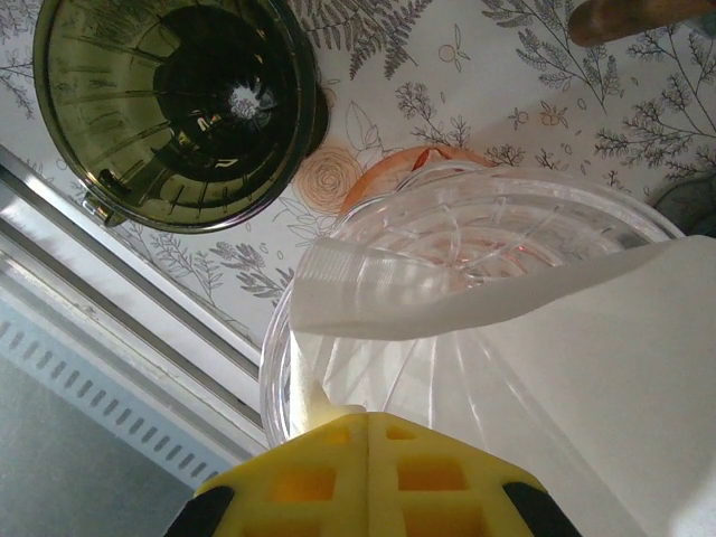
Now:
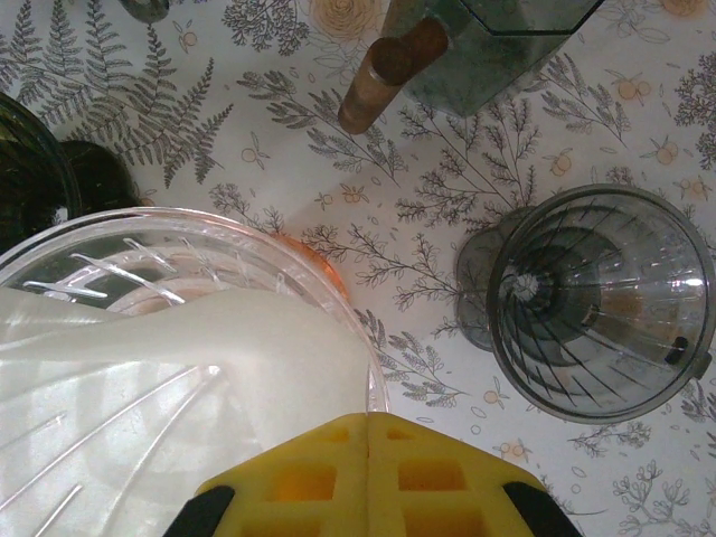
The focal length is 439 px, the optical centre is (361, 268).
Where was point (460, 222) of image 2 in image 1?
[662, 165]
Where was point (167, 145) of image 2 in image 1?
[358, 29]
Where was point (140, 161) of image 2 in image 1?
[327, 44]
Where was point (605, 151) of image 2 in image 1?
out of view
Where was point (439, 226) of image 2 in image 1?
[637, 166]
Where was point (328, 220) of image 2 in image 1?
[517, 142]
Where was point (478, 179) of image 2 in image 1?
[700, 118]
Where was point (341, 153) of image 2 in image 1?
[551, 65]
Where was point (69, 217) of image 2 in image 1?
[300, 115]
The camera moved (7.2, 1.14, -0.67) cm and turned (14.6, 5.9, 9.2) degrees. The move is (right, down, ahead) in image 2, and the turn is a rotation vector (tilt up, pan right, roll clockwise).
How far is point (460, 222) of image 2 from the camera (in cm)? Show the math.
In image 1: (662, 165)
Lens distortion: small
Corrected for the turn = (662, 165) rotated by (-14.6, -5.9, -9.2) degrees = (581, 242)
Disparity in x = 581 − 460 = 121 px
Pixels from centre = 581 − 361 = 220 px
Depth = (focal length × move right − pixels from centre × move ahead) ÷ disparity = (439 × 7.2 − 220 × (-0.67)) ÷ 121 = (3160.8 − (-147.4)) ÷ 121 = 3308.2 ÷ 121 = 27.3 cm
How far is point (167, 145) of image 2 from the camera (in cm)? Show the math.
In image 1: (358, 29)
Lens distortion: small
Corrected for the turn = (358, 29) rotated by (-14.6, -5.9, -9.2) degrees = (288, 164)
Disparity in x = 288 − 167 = 121 px
Pixels from centre = 288 − 361 = -73 px
Depth = (focal length × move right − pixels from centre × move ahead) ÷ disparity = (439 × 7.2 − (-73) × (-0.67)) ÷ 121 = (3160.8 − 48.91) ÷ 121 = 3111.89 ÷ 121 = 25.7 cm
